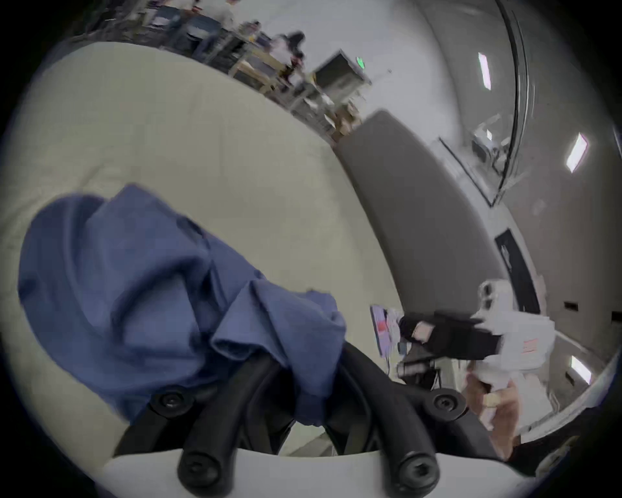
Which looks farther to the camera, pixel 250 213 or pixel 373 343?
pixel 373 343

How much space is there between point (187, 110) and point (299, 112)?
178.87 inches

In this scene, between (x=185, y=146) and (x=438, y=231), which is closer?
(x=185, y=146)

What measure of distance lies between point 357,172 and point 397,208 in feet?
1.192

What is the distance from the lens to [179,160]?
28.6 cm

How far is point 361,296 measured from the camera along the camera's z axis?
555mm

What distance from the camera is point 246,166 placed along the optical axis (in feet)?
1.439

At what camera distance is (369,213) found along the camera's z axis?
3.066ft

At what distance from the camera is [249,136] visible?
0.523 m

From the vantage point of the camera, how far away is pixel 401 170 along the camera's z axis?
83.2cm

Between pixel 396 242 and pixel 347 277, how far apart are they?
1.327 ft

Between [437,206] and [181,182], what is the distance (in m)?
0.911

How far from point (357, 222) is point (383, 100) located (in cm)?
707.6

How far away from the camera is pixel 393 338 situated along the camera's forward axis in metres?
0.565

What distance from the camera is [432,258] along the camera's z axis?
0.676 meters

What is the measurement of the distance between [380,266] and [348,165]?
69.1 cm

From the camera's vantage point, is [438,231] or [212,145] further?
[438,231]

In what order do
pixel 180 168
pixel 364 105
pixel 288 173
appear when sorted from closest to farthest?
1. pixel 180 168
2. pixel 288 173
3. pixel 364 105

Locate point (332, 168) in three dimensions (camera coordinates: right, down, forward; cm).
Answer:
(12.7, -47.2, 99.9)

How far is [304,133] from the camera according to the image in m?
1.006

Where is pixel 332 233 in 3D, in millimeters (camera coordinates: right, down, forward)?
(71, -54, 609)

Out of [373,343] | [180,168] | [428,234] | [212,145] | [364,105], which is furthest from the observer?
[364,105]

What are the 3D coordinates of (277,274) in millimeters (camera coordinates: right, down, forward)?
(-67, 48, 358)
